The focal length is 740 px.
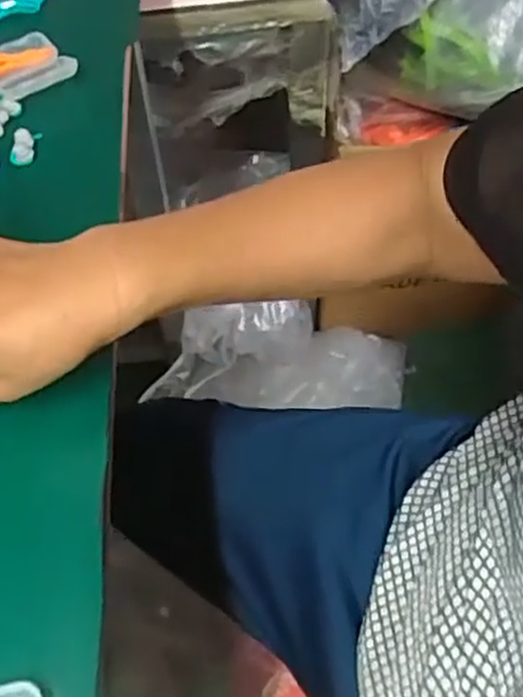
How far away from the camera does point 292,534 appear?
0.485 meters

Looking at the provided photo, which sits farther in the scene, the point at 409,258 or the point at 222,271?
the point at 409,258

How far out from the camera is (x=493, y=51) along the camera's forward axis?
2.608 ft

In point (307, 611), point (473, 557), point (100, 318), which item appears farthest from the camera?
point (307, 611)

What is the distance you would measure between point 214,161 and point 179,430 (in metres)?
0.539

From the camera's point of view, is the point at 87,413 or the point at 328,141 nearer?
the point at 87,413

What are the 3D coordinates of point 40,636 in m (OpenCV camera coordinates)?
(-0.096, 0.122, 0.328)

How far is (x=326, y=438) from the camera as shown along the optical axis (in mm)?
521

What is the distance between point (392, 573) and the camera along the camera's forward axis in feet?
1.400

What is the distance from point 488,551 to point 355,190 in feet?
0.584

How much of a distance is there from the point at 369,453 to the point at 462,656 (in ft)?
0.539

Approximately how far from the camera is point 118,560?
633mm

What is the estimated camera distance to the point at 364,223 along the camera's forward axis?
1.222 ft

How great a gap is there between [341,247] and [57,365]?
0.499 ft

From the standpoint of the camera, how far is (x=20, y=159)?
0.456 meters

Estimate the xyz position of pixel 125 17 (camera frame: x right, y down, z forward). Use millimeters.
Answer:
(-135, -327, 692)

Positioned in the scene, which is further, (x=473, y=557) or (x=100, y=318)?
(x=473, y=557)

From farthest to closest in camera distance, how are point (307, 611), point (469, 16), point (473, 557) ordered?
point (469, 16)
point (307, 611)
point (473, 557)

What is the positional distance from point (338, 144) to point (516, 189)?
23.52 inches

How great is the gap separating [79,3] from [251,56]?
184 mm

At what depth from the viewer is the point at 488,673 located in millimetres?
335

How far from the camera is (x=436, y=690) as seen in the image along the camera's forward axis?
350 millimetres

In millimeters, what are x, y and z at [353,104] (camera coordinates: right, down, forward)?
(115, -310, 915)
